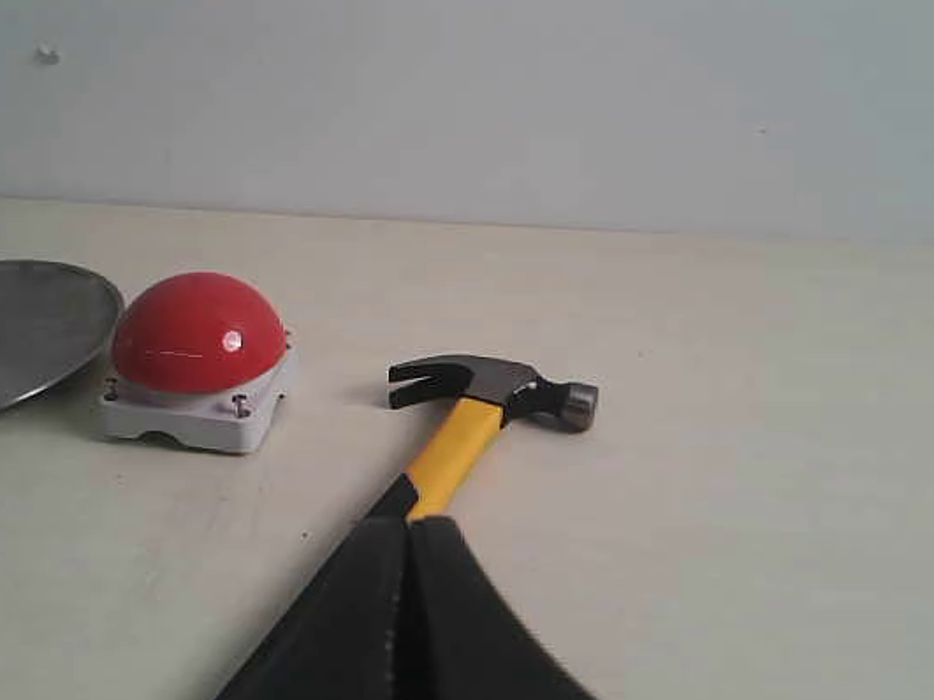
From the fingertips, the distance to the hammer @ (456,445) comes to 28.0 cm.
The depth of the red button @ (196,331) is 43.2 cm.
To grasp the red button @ (196,331), the jaws have to slide left.
